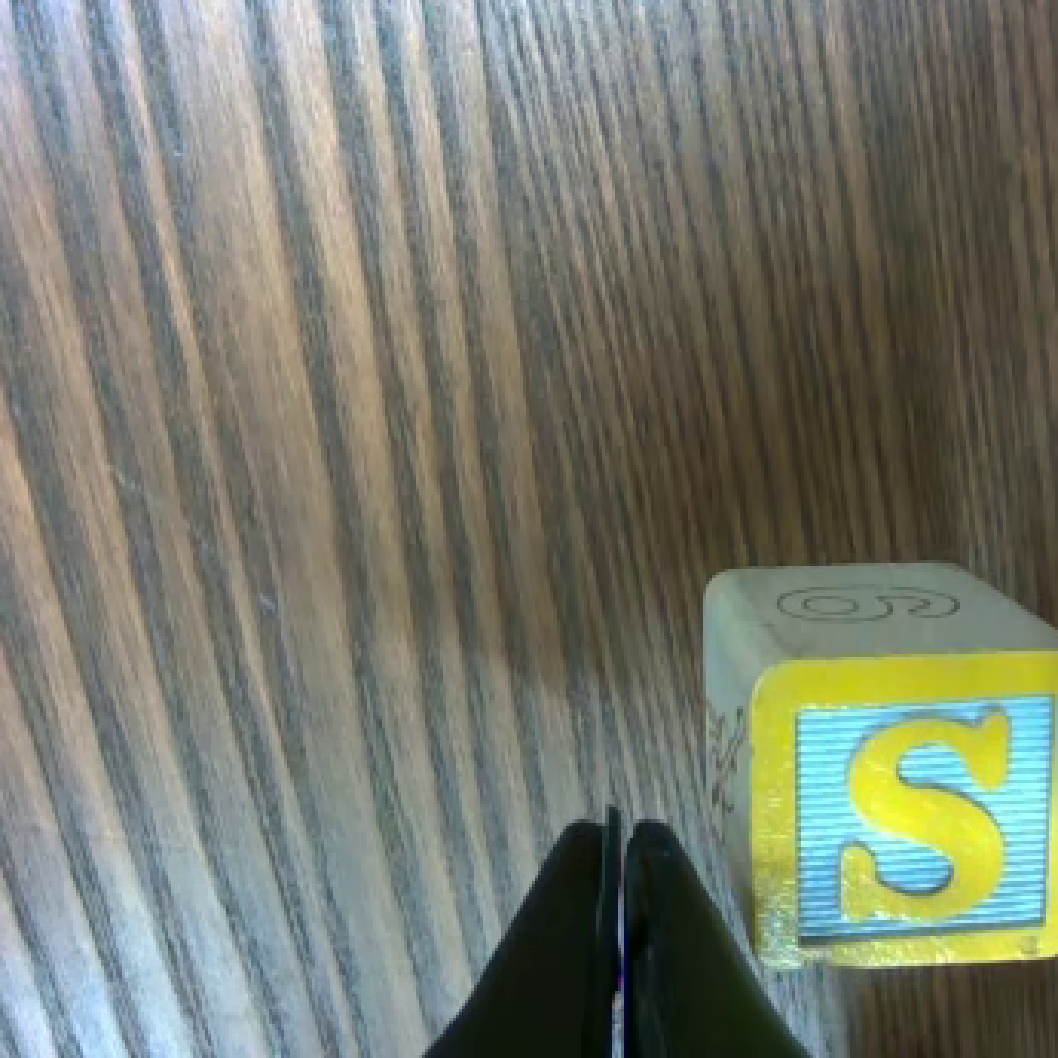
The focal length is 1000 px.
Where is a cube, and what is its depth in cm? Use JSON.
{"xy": [897, 692], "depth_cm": 8.3}
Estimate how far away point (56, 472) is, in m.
0.10
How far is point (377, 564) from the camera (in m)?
0.11
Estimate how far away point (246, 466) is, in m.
0.11
